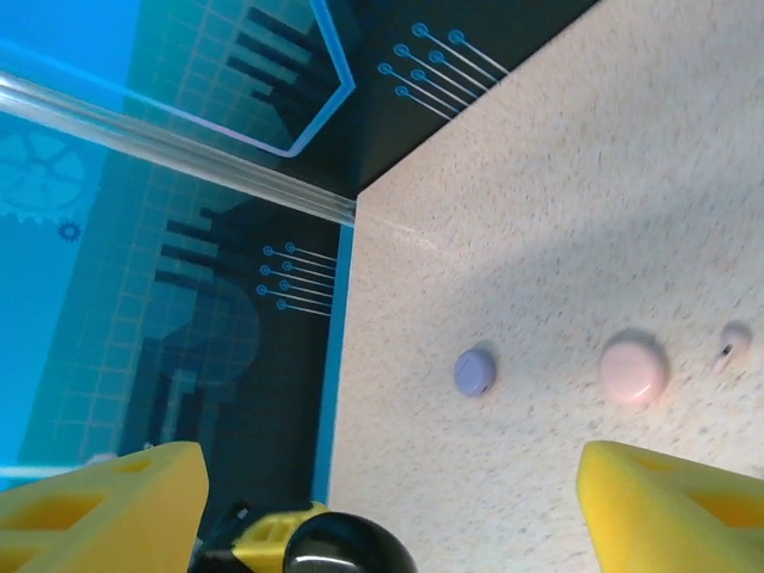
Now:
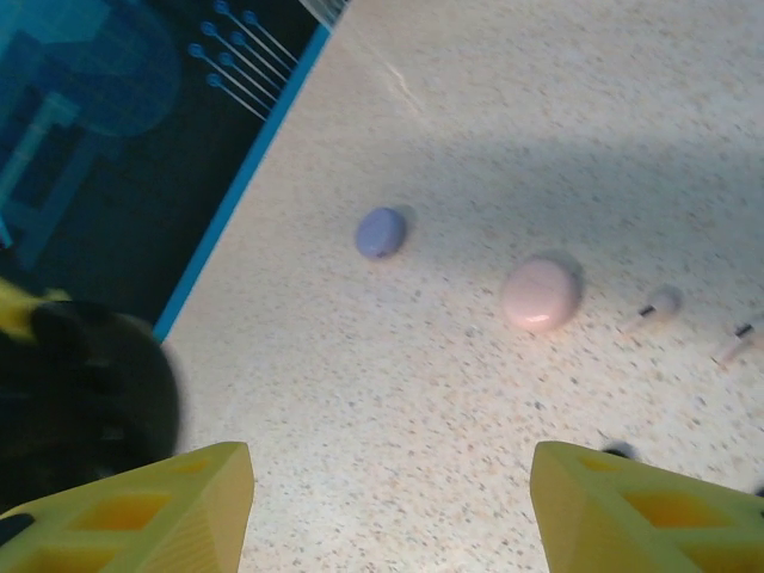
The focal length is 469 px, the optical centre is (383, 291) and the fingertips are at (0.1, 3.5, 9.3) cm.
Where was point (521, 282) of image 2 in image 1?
[611, 367]
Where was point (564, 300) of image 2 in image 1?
[654, 367]
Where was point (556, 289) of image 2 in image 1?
[643, 361]
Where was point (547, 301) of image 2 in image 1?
[641, 373]
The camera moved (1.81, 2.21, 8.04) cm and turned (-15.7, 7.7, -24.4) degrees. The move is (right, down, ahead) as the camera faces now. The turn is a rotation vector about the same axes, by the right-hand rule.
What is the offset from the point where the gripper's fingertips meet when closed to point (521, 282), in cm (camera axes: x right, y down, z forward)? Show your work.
In image 1: (611, 367)
Lens distortion: small, but the point shifts too little to triangulate reliably
Depth: about 30.3 cm
Right of the camera = (x - centre x) * depth / focal length = (521 - 383) * 30.3 / 469 = 8.9 cm
Down from the camera = (y - centre y) * depth / focal length = (282 - 291) * 30.3 / 469 = -0.6 cm
Offset = (right, down, depth) - fingertips = (8.9, -0.6, 30.3) - (0.1, 3.5, 9.3) = (8.8, -4.1, 21.0) cm
Is that point where the fingertips would close? no
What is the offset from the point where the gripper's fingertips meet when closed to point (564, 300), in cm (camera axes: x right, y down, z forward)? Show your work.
In image 1: (654, 367)
Lens distortion: small, but the point shifts too little to triangulate reliably
Depth: about 28.2 cm
Right of the camera = (x - centre x) * depth / focal length = (564 - 383) * 28.2 / 469 = 10.9 cm
Down from the camera = (y - centre y) * depth / focal length = (300 - 291) * 28.2 / 469 = 0.5 cm
Offset = (right, down, depth) - fingertips = (10.9, 0.5, 28.2) - (0.1, 3.5, 9.3) = (10.8, -3.0, 18.9) cm
Is that point where the fingertips would close? no
